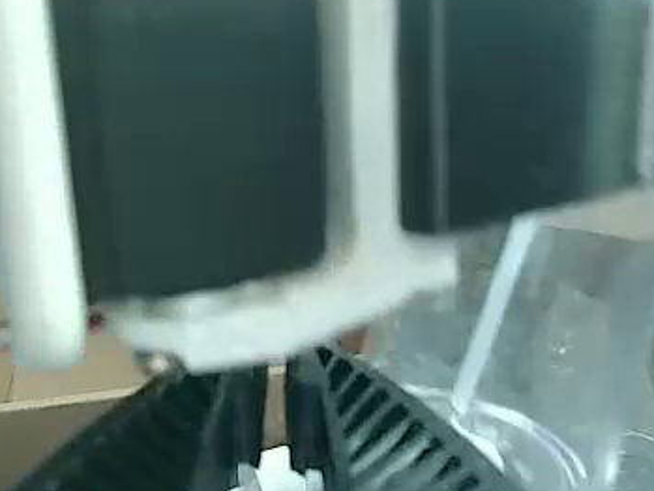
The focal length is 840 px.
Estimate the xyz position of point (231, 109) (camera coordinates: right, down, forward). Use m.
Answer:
(-0.009, -0.013, 0.078)

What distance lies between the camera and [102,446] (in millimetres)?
100

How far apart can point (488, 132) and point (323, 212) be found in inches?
0.72

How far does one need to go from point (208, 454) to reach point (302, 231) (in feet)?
0.116

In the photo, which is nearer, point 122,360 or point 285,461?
point 285,461

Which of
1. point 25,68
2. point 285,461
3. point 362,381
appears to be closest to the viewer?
point 25,68

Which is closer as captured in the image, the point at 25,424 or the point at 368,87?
the point at 368,87

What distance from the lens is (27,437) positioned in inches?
11.86

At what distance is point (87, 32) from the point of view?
0.072 m

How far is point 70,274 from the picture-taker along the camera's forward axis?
76 millimetres

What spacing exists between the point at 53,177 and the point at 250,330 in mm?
23

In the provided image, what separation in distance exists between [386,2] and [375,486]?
0.052 metres

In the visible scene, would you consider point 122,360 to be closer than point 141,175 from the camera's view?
No

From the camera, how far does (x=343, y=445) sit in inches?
4.03

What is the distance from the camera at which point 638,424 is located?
1.117 ft

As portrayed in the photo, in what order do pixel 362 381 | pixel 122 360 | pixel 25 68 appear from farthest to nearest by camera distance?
pixel 122 360
pixel 362 381
pixel 25 68

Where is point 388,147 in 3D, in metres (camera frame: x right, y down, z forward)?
(0.006, -0.010, 0.083)

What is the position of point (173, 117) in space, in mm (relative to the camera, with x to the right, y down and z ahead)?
(-14, -12, 76)

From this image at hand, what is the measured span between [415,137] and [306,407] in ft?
0.156

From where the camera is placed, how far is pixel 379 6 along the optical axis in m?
0.078

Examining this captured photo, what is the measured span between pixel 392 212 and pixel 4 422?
25.1cm

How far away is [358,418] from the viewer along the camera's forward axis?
0.109 meters

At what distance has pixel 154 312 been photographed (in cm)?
8.0
